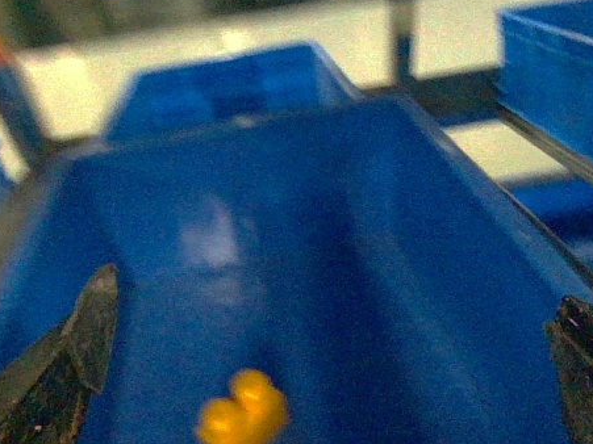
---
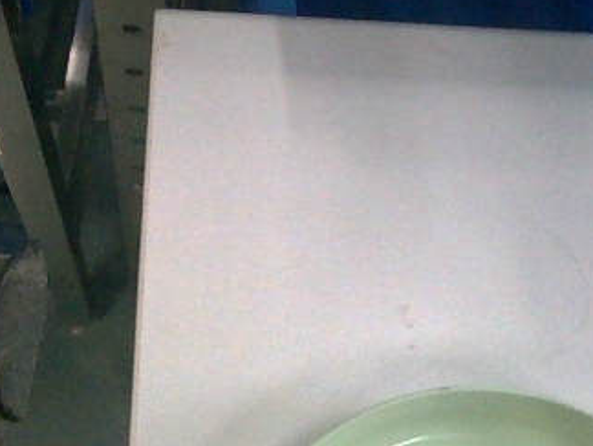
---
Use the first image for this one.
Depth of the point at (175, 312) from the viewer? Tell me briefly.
Its depth is about 56.3 cm.

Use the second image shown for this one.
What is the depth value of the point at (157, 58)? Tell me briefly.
30.0 cm.

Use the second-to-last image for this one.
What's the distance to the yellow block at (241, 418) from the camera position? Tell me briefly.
Looks like 38.4 cm.

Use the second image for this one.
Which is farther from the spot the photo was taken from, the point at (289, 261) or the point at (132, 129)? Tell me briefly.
The point at (132, 129) is more distant.

